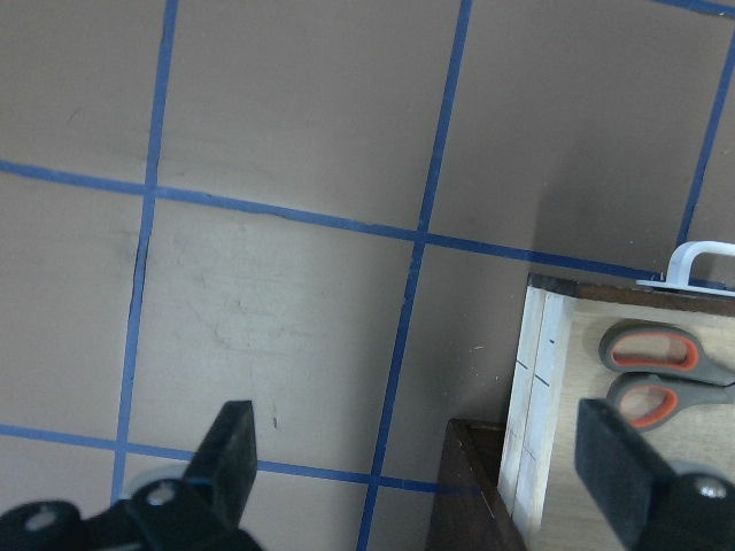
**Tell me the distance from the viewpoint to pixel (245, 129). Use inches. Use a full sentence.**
The depth of pixel (245, 129) is 18 in.

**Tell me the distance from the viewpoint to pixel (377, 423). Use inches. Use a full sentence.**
The depth of pixel (377, 423) is 20 in.

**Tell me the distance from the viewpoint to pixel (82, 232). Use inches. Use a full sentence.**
The depth of pixel (82, 232) is 18 in.

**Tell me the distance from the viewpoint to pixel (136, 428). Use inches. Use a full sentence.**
The depth of pixel (136, 428) is 19 in.

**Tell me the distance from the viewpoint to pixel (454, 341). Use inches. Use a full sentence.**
The depth of pixel (454, 341) is 20 in.

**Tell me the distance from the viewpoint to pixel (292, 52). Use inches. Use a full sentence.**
The depth of pixel (292, 52) is 18 in.

